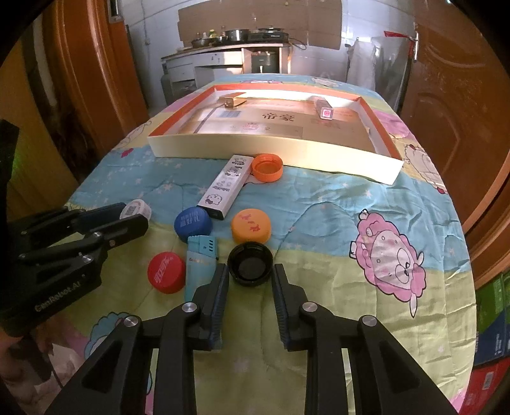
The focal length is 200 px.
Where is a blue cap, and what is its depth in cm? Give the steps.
Pixel: (193, 222)
Opposite edges: (174, 230), (210, 217)
Apparent size = sqrt((210 - 174)^2 + (230 - 217)^2) = 38 px
True size: about 3.0 cm
Distance from the camera = focal length * true size / apparent size = 200 * 3.0 / 38 = 15.8 cm
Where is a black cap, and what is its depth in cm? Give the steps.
Pixel: (250, 263)
Opposite edges: (227, 264), (273, 264)
Apparent size = 273 - 227 = 46 px
True size: about 2.9 cm
Distance from the camera = focal length * true size / apparent size = 200 * 2.9 / 46 = 12.6 cm
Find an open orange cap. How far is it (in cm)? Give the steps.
Pixel: (267, 167)
Opposite edges: (251, 167), (282, 169)
Apparent size = sqrt((282 - 251)^2 + (169 - 167)^2) = 31 px
True size: about 3.1 cm
Distance from the camera = focal length * true size / apparent size = 200 * 3.1 / 31 = 20.0 cm
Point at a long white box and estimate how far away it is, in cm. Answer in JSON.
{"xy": [227, 187], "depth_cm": 17.2}
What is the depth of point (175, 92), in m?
1.72
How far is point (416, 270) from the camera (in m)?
0.12
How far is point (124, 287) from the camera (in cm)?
12.7
